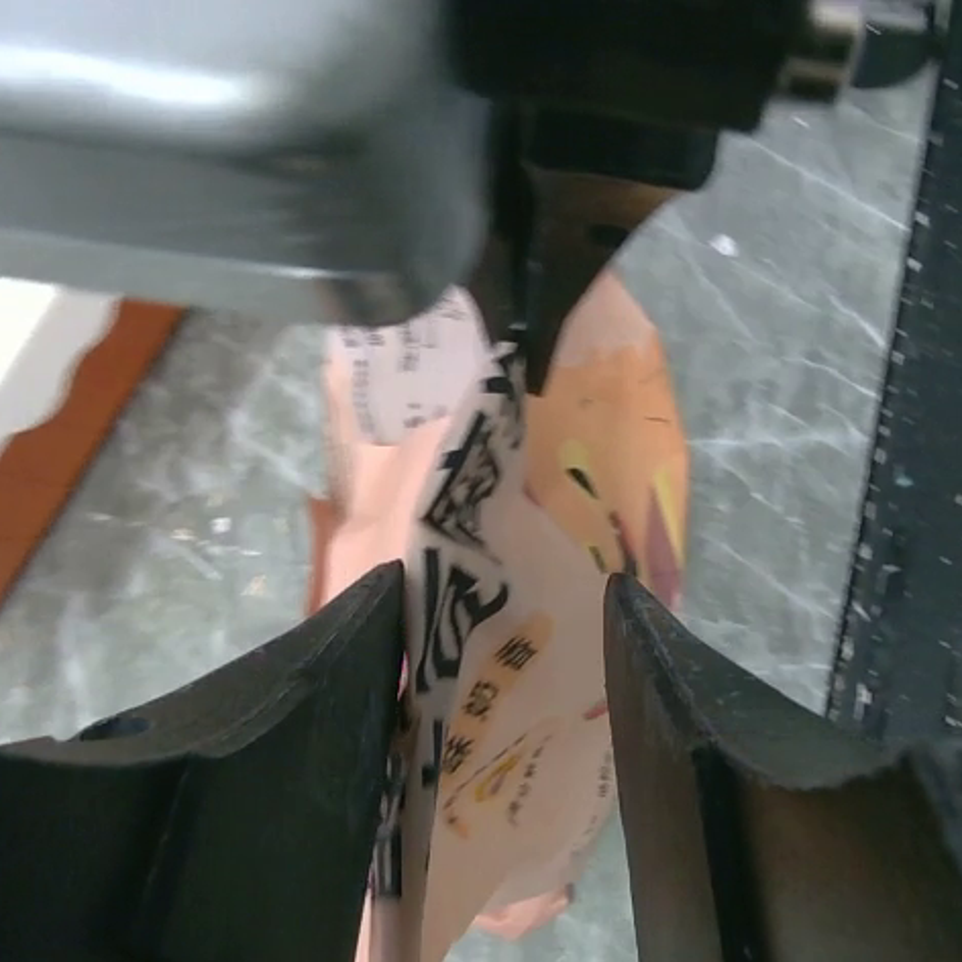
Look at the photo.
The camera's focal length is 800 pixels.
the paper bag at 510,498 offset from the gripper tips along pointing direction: 3 cm.
